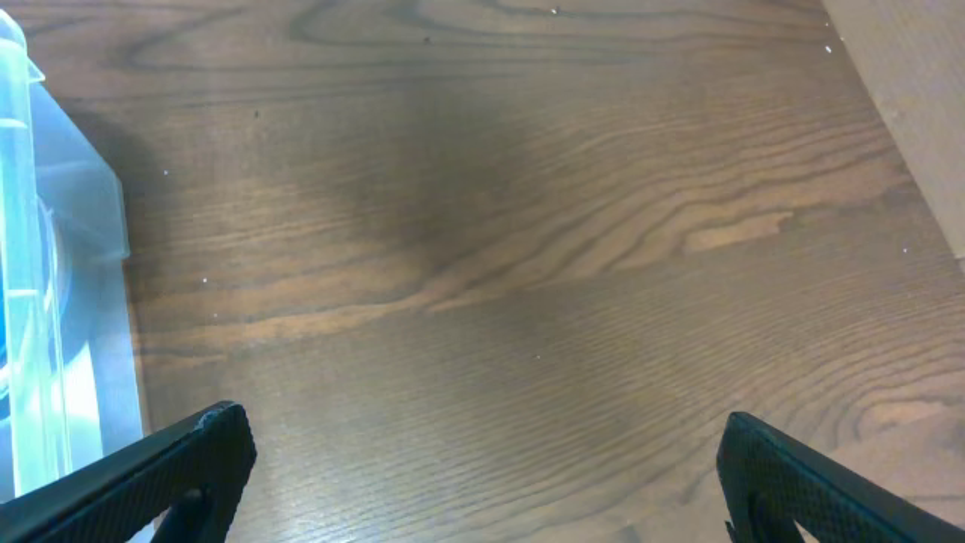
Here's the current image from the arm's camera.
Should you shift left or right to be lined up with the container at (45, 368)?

left

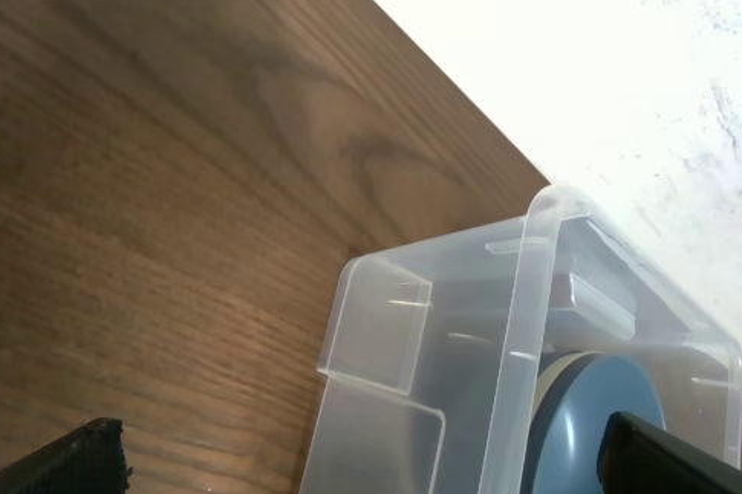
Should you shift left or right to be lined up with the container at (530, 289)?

right

